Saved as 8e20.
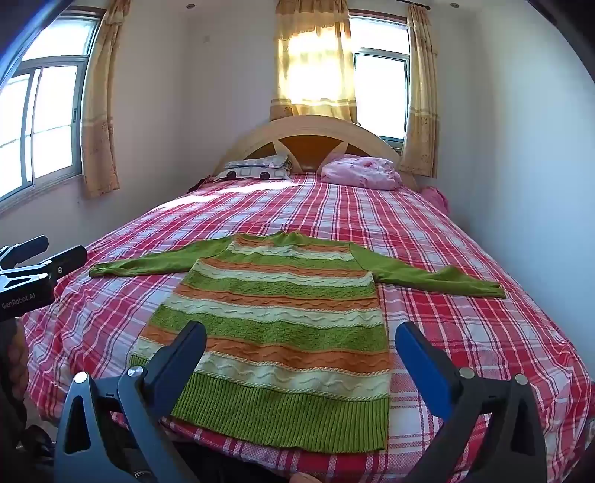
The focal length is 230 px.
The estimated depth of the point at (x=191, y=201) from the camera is 112 centimeters.
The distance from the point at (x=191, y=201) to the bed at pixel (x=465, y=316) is 126 centimeters.
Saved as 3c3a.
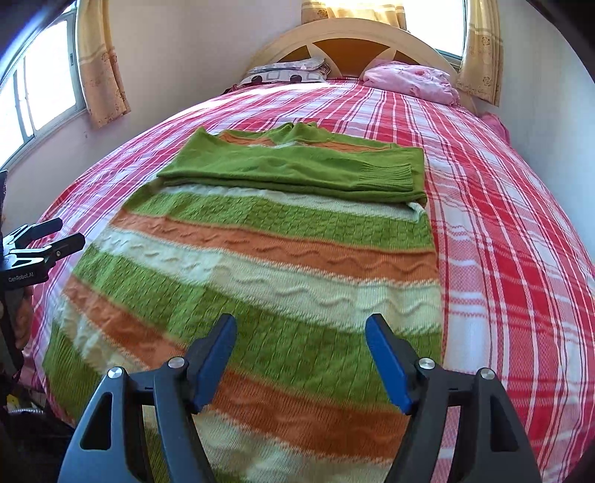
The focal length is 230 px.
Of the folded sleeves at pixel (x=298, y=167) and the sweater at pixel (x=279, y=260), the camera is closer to the sweater.
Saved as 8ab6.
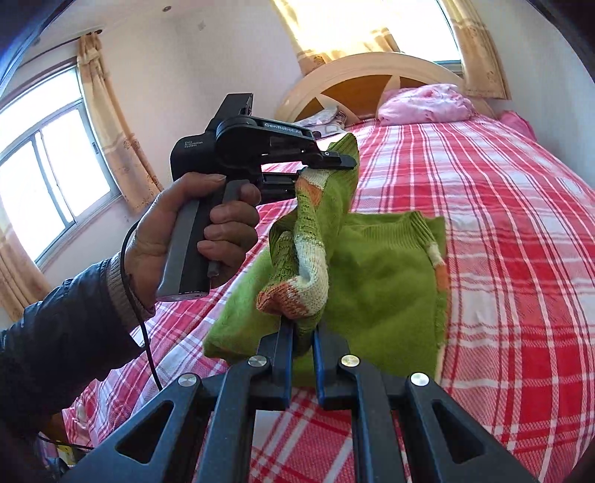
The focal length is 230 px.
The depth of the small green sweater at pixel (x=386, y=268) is 22 centimeters.
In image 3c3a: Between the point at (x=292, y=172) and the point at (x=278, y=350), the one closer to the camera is the point at (x=278, y=350).
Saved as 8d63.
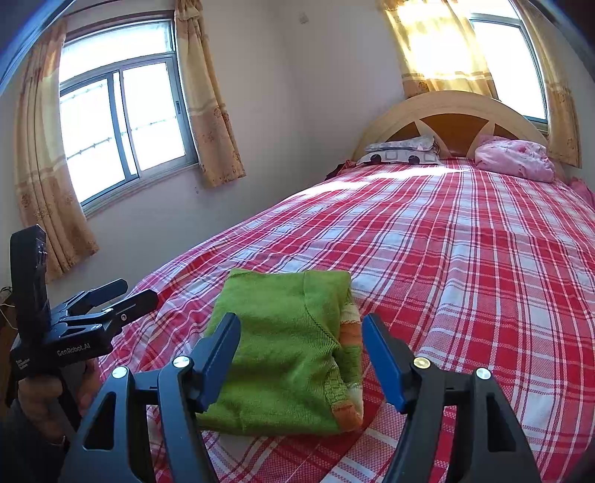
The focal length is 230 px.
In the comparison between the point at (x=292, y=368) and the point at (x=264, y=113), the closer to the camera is the point at (x=292, y=368).
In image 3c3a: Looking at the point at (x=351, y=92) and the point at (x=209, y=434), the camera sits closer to the point at (x=209, y=434).
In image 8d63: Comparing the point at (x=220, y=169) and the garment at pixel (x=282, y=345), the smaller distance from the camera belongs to the garment at pixel (x=282, y=345).
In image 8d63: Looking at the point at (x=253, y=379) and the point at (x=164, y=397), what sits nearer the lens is the point at (x=164, y=397).
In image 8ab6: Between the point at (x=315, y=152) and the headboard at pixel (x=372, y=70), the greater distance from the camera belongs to the headboard at pixel (x=372, y=70).
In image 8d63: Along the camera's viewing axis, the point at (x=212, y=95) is 120 centimeters out.
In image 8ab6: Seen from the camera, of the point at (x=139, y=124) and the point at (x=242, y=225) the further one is the point at (x=139, y=124).
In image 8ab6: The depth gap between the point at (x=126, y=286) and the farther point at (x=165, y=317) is 20 centimeters.
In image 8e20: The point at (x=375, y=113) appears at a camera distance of 171 centimeters.
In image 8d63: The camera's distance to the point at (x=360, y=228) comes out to 57 centimeters.
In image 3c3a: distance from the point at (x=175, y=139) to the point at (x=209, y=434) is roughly 65 centimeters
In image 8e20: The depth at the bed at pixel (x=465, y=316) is 35 centimeters.
